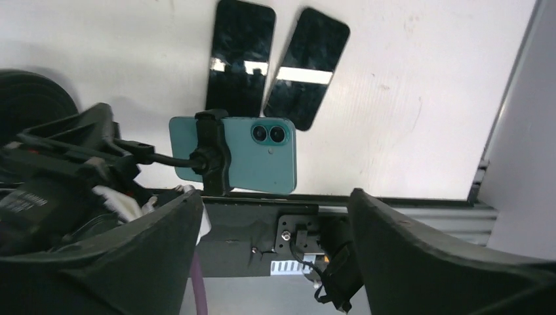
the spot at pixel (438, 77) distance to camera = 0.408 metres
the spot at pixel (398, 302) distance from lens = 0.092 metres
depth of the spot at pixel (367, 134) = 0.416 metres
